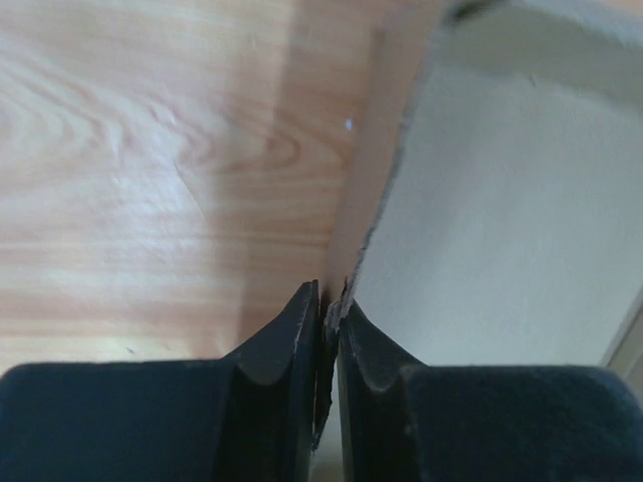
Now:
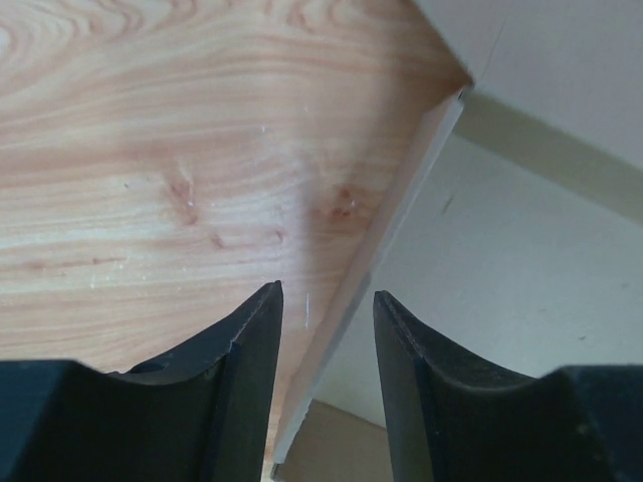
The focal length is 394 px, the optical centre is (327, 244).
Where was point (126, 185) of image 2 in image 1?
[129, 350]
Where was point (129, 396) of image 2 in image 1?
on the gripper
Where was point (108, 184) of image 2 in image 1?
[100, 346]
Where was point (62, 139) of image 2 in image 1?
[35, 280]
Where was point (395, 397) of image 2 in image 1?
on the gripper
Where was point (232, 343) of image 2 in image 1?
on the gripper
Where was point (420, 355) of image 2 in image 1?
on the gripper
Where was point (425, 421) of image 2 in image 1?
on the gripper
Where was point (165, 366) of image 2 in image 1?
on the gripper
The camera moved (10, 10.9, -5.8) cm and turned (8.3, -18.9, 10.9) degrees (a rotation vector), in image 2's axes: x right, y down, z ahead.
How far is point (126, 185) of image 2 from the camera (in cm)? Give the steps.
Same point in image 1: (129, 350)
Lens distortion: small
Corrected for the turn = (129, 350) rotated by (-8.3, 18.9, -10.9) degrees = (294, 424)
Disparity in y = 424 - 185 = 239 px
Pixels from centre = 424 - 244 = 180 px
Depth = (focal length * move down - pixels from centre * move ahead) / disparity = (394 * 10.9 - 180 * (-5.8)) / 239 = (4294.6 - (-1044)) / 239 = 5338.6 / 239 = 22.3 cm
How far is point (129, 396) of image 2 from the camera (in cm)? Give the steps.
Same point in image 1: it moves with the camera, so can't triangulate
Depth by eye ~ 4.5 cm
